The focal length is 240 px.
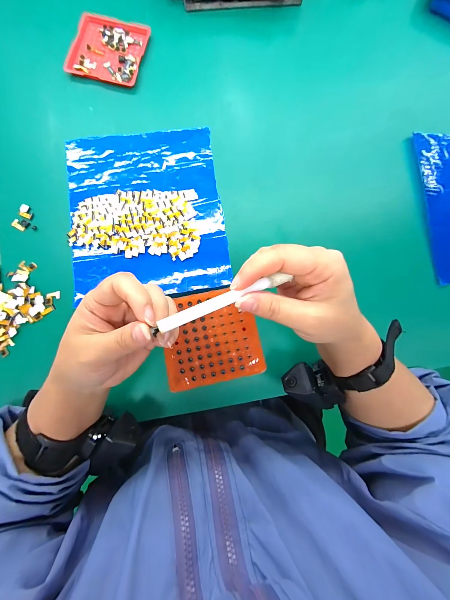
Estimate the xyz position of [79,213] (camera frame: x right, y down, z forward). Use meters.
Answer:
(-0.186, -0.110, 0.305)

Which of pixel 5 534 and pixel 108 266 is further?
pixel 108 266

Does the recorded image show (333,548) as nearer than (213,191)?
Yes

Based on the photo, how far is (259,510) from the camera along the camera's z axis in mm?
201

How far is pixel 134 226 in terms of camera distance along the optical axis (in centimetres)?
30.7

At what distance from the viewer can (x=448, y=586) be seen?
158 millimetres

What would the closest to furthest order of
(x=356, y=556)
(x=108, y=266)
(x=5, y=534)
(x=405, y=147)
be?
(x=356, y=556) < (x=5, y=534) < (x=108, y=266) < (x=405, y=147)

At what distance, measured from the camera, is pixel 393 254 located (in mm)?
354

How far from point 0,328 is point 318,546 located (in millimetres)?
376

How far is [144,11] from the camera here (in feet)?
1.180

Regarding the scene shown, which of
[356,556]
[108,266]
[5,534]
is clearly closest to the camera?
[356,556]

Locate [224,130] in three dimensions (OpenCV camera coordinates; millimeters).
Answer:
(-1, -236, 339)

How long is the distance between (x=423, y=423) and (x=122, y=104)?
534 mm

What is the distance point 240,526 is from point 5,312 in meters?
0.330

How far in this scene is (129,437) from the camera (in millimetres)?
237

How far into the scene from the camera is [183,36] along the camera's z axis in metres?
0.356

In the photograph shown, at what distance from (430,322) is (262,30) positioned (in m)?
0.502

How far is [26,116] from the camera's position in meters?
0.331

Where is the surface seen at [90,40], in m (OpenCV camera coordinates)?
(-0.193, -0.372, 0.343)

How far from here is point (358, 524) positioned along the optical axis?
18.0 cm

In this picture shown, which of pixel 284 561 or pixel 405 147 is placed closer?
pixel 284 561

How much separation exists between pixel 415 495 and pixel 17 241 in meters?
0.484

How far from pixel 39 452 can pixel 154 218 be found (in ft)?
0.877
